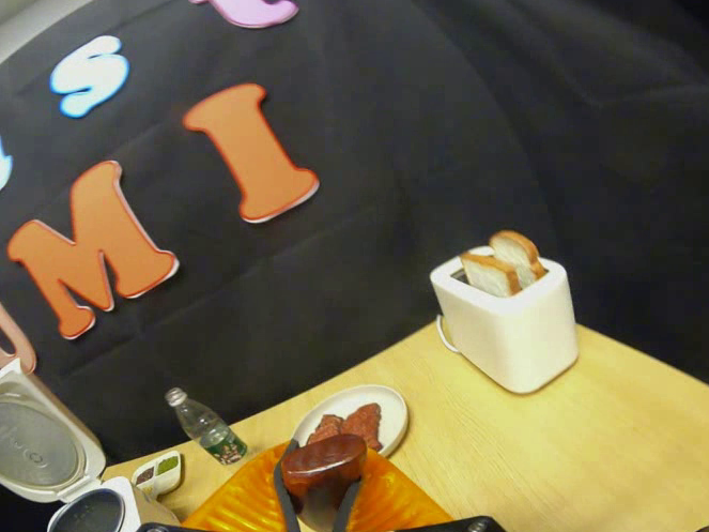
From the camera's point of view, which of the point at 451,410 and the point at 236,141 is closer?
the point at 451,410

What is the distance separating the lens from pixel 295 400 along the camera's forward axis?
0.624 metres

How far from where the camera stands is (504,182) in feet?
2.108

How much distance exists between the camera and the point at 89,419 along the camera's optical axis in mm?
588

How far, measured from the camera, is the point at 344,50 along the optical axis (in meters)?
0.563

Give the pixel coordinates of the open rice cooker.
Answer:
(89, 529)

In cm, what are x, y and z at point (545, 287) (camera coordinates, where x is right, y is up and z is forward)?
(21.5, -2.3, 33.9)

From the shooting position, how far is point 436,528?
0.059 meters

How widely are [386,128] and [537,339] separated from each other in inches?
19.31

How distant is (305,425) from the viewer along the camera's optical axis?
512mm

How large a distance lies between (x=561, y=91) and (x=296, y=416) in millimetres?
879

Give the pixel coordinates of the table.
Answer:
(587, 474)

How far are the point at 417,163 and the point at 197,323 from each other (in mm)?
559

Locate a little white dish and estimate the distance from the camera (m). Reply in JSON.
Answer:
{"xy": [158, 474], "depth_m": 0.493}

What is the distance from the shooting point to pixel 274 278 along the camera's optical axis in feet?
2.072

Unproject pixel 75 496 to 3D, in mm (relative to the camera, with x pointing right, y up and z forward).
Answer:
(-423, -405, 272)

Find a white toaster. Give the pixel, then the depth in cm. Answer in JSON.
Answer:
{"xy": [505, 323], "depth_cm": 35.0}

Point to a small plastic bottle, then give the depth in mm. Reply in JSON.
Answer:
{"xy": [203, 429], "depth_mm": 392}

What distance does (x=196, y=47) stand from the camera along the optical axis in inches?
20.40

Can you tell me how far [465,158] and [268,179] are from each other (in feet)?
1.270

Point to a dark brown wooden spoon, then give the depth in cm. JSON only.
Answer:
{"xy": [324, 462], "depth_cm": 9.1}

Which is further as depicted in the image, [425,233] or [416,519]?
[425,233]
